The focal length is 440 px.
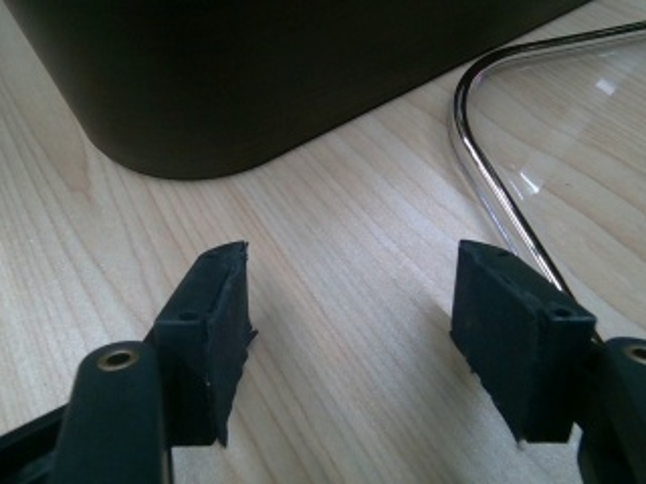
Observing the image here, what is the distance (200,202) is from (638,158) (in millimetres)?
134

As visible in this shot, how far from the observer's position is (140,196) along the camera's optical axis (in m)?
0.128

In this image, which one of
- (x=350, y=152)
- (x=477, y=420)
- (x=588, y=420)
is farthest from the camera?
(x=350, y=152)

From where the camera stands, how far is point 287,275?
115 millimetres

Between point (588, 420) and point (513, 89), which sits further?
point (513, 89)

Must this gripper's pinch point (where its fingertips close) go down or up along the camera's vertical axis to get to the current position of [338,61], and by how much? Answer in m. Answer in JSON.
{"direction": "up", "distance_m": 0.056}

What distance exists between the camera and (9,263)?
11.6 centimetres

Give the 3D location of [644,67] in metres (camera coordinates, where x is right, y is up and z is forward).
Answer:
(0.116, 0.063, 0.160)

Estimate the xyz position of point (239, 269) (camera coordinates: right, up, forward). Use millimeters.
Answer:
(-16, -5, 83)

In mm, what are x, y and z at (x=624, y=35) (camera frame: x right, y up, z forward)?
(114, 78, 167)

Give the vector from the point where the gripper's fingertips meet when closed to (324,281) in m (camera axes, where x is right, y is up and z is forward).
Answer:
(-0.006, -0.004, 0.002)

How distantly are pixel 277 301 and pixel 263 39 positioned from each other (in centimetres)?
6.3

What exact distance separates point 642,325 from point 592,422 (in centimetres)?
6.0

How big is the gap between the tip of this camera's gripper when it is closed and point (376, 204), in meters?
0.024

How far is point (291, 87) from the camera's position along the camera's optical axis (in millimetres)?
117

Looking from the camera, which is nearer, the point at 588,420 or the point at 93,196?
the point at 588,420

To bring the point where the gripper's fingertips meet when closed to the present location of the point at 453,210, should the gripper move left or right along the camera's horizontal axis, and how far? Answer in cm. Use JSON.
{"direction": "right", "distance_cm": 3.1}

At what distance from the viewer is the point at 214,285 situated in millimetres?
74

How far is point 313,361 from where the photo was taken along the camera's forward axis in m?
0.103

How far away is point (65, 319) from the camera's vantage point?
10.8 centimetres

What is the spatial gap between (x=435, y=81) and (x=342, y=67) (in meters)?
0.047

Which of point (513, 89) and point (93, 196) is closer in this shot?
point (93, 196)

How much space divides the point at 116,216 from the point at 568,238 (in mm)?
126

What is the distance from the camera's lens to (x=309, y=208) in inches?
4.96

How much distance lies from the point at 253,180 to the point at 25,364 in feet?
0.245

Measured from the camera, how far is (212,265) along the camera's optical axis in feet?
0.264

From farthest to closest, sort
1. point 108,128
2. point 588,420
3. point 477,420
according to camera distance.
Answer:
point 108,128, point 477,420, point 588,420
